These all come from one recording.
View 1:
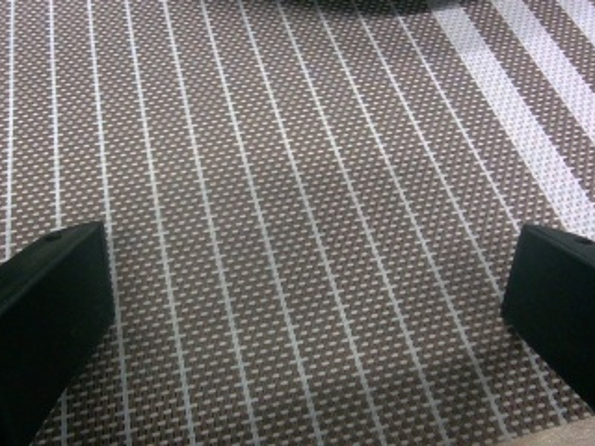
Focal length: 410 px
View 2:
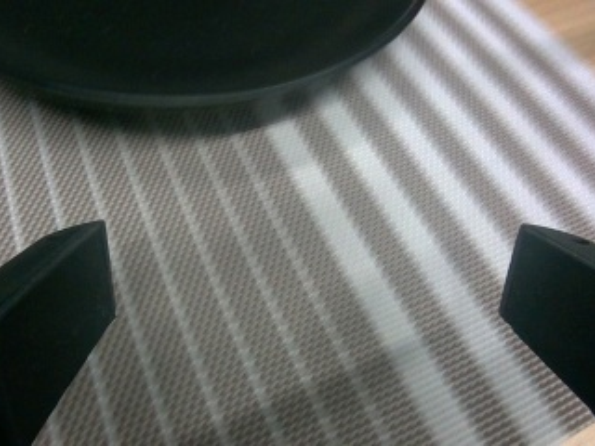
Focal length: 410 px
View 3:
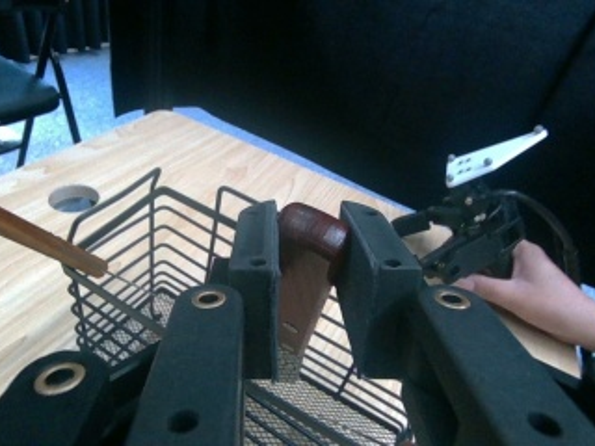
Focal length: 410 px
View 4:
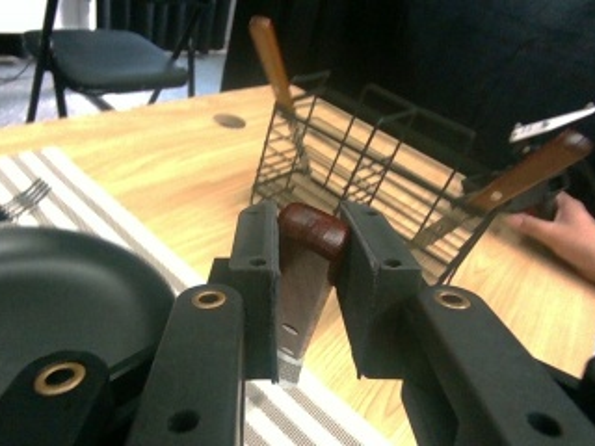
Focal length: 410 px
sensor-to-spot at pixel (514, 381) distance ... 0.054 meters
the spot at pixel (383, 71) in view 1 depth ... 0.128 meters
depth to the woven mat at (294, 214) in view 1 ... 0.105 meters
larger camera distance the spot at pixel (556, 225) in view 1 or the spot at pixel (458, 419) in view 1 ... the spot at pixel (556, 225) in view 1
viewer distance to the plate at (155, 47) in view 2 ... 0.152 meters
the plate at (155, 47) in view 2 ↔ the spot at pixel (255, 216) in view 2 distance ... 0.080 meters
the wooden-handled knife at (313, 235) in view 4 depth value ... 0.097 meters
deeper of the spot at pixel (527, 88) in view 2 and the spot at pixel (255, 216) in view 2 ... the spot at pixel (527, 88) in view 2
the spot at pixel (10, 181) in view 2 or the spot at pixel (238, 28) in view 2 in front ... the spot at pixel (10, 181) in view 2
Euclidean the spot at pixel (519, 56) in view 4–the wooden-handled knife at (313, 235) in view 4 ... 1.407 meters
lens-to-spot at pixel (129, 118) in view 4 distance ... 0.518 meters
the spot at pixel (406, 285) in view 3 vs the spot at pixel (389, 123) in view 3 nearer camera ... the spot at pixel (406, 285) in view 3
